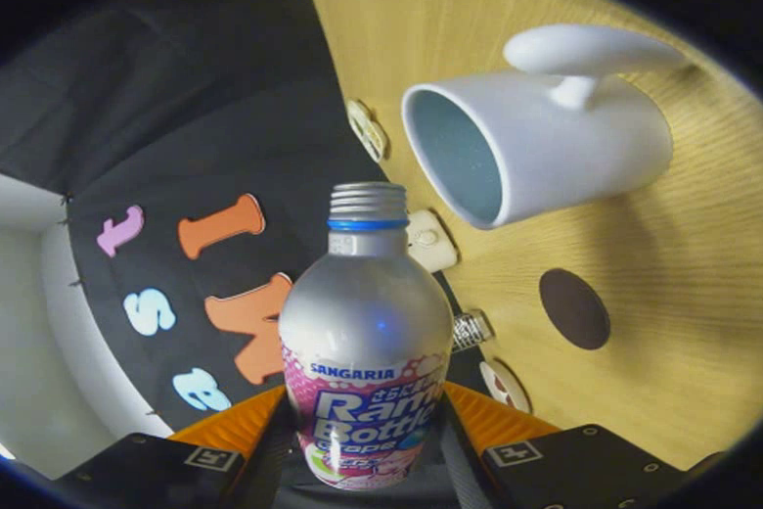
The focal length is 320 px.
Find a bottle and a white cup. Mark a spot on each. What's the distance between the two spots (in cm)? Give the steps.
Bottle: at (364, 316), depth ≈ 9.4 cm
White cup: at (537, 142), depth ≈ 7.9 cm
Gap in the image plane ≈ 8.1 cm
Depth gap = 9.4 − 7.9 = 1.5 cm
Distance = √(gap in the image plane² + depth gap²) = √(8.1² + 1.5²) = 8.2 cm
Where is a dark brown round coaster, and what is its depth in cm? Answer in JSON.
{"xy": [567, 297], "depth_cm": 23.5}
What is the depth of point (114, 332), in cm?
94.3
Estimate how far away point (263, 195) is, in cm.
87.5
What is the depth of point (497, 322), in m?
0.48
